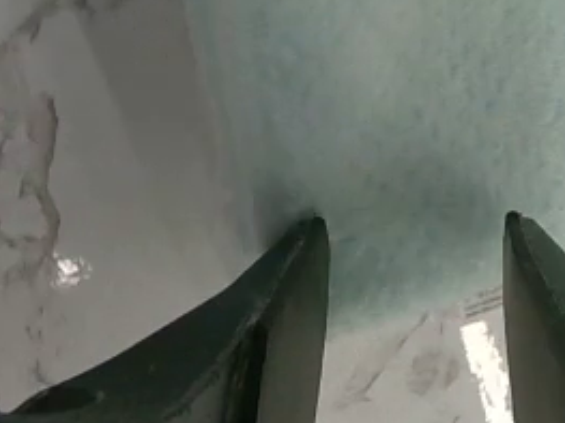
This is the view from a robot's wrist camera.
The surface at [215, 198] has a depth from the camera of 16 centimeters.
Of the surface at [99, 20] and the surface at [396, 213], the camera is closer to the surface at [99, 20].
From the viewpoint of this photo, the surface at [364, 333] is 18 centimeters away.
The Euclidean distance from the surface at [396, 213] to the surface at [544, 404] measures 7 centimeters.
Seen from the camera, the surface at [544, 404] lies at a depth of 10 centimeters.
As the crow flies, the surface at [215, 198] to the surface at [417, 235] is 4 centimeters.
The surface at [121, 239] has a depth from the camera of 16 centimeters.
